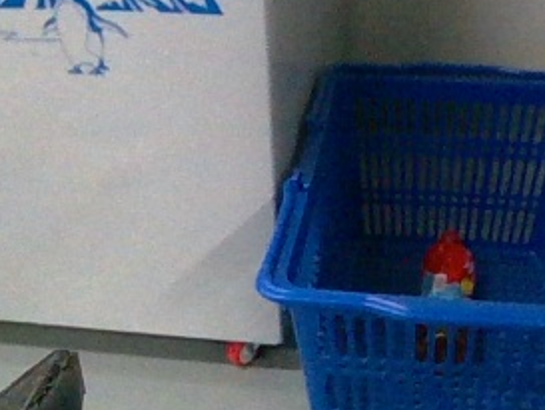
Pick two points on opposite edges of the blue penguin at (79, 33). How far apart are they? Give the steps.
Real span ~ 6.7 cm
Opposite edges: (44, 1), (104, 57)
Span in pixels = sqrt((104 - 44)**2 + (57 - 1)**2) = 82 px
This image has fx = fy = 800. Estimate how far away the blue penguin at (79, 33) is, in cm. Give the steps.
Depth = focal length * real span / span in pixels = 800 * 6.7 / 82 = 65.4 cm
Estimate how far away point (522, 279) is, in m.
1.00
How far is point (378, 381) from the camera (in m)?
0.71
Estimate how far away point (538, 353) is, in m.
0.67
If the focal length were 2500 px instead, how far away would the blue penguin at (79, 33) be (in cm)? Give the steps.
Depth = focal length * real span / span in pixels = 2500 * 6.7 / 82 = 204.3 cm
